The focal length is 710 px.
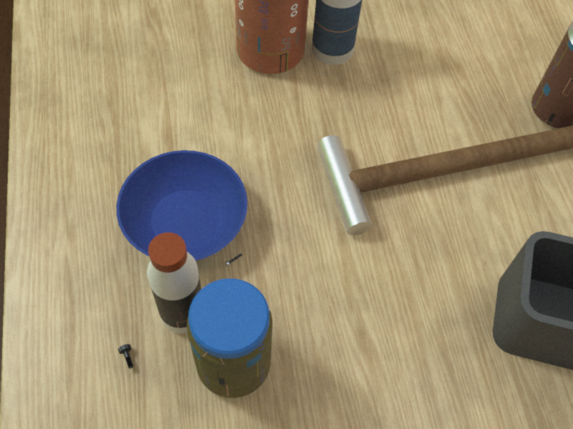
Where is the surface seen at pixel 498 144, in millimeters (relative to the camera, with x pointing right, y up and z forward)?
(228, 75, 771)

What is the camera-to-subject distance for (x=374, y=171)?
74.8 cm

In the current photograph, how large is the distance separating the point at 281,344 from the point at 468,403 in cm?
18.0

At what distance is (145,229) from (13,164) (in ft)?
0.56

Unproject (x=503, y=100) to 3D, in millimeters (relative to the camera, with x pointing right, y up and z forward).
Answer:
(253, 133, 834)

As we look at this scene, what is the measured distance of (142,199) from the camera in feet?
2.42

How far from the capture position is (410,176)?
75.4 cm

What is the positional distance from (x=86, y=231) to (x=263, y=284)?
0.625 ft

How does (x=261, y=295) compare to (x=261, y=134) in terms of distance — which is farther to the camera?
(x=261, y=134)

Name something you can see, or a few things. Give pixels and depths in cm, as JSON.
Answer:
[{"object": "hammer", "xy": [423, 168], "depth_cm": 75.4}, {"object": "jar", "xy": [230, 337], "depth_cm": 55.2}]

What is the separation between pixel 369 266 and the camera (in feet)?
2.37

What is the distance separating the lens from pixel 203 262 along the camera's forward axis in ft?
2.35

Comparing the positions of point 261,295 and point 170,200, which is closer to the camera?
point 261,295

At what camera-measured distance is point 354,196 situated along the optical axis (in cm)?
73.1

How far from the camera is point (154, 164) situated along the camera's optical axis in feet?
2.42

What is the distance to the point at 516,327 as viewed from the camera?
25.09 inches

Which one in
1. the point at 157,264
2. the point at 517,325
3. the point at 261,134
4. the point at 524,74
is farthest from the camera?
the point at 524,74

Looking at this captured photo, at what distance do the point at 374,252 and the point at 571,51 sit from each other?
0.938 feet
